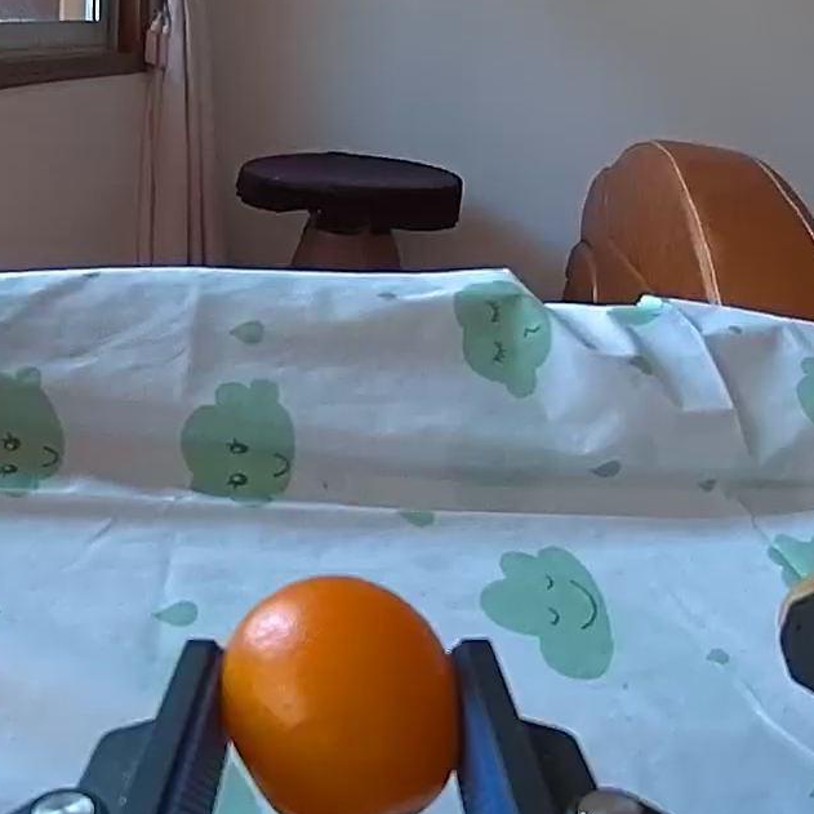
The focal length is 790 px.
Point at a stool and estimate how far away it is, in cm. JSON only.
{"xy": [355, 195], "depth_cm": 184.9}
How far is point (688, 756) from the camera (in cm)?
19.7
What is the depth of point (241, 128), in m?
2.320
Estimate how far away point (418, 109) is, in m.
2.212
